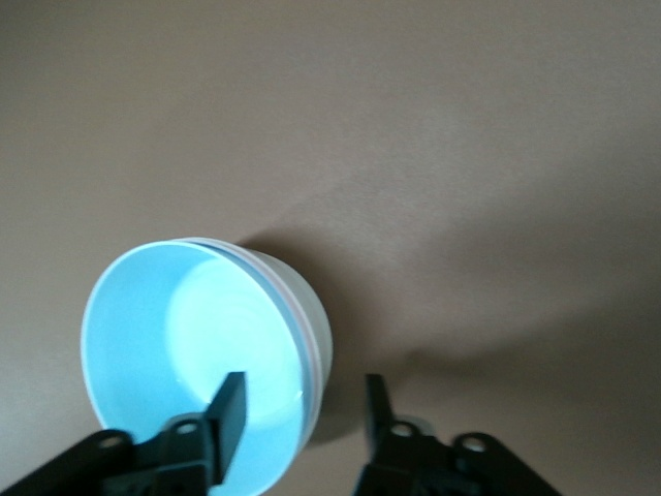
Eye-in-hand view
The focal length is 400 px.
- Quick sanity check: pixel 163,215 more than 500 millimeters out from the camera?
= no
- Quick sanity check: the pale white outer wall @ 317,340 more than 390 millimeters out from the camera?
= no
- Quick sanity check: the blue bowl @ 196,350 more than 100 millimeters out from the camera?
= yes
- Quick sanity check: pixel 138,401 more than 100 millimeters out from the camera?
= yes
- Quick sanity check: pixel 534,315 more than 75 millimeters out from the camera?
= yes
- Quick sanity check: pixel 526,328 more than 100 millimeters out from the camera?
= yes
